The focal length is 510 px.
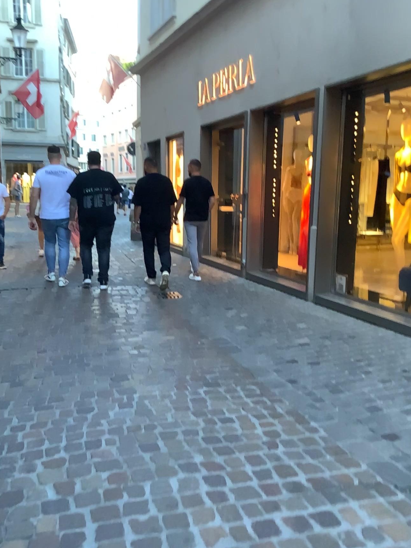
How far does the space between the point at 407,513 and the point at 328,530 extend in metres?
0.38

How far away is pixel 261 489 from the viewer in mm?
2185

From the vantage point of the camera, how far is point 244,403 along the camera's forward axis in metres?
3.13

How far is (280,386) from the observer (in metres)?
3.41

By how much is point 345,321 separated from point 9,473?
3.25 m

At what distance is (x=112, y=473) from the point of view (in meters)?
2.27

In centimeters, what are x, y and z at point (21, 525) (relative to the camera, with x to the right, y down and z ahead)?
(-69, 94, 191)

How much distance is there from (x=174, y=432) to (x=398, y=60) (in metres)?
3.64

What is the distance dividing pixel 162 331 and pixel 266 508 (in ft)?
8.69

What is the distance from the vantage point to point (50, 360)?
3.81m

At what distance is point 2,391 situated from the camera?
3.23 meters

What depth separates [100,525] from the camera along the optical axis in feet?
6.27

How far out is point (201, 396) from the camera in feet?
10.6

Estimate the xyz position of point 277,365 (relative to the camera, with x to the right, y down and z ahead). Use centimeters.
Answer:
(54, 68, 383)

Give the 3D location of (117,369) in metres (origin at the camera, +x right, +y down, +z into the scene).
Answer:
(-0.63, 0.68, 3.62)

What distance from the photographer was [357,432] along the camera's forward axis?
278 cm

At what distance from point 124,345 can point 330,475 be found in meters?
2.23

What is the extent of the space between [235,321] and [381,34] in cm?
289
